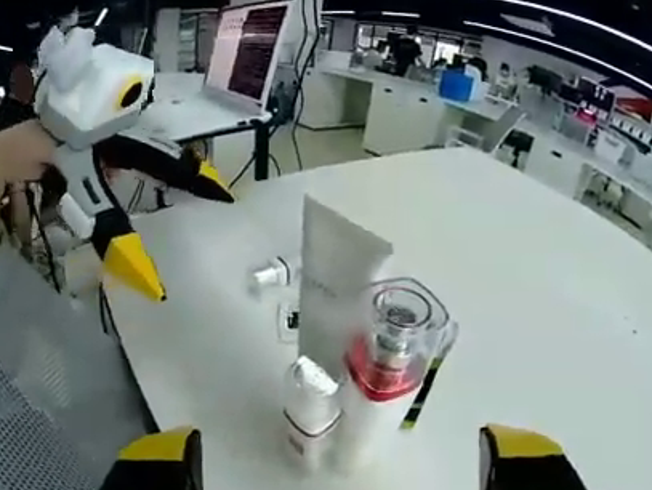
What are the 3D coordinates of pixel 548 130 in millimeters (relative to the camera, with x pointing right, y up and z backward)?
(1934, 1078, -2401)

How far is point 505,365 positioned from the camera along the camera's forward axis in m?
0.318

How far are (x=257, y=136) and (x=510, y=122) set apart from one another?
171.4 cm

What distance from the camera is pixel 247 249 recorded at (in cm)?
46.1

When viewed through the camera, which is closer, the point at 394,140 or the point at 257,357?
the point at 257,357

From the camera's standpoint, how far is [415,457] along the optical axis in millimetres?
232

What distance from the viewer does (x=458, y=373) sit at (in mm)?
307

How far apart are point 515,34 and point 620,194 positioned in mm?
2781

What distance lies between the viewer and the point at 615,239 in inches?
26.27

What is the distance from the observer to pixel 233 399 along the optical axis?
0.880 feet

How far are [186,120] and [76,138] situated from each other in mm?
442

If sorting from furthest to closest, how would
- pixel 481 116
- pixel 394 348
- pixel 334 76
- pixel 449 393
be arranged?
pixel 334 76, pixel 481 116, pixel 449 393, pixel 394 348

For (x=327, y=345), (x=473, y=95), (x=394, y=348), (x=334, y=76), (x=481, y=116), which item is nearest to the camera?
(x=394, y=348)

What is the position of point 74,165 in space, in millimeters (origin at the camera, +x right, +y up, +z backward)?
(-174, 60, -182)

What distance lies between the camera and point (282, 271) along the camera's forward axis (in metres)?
0.391

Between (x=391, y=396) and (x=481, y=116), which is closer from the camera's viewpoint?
(x=391, y=396)

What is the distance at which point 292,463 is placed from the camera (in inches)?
8.78

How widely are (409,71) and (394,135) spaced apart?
57.30 inches

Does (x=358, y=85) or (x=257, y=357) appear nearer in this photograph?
(x=257, y=357)

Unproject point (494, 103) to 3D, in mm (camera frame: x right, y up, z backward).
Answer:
(1646, 1471, -2882)

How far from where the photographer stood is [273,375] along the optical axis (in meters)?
0.295

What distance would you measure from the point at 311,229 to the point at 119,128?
0.598 feet

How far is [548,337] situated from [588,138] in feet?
13.097
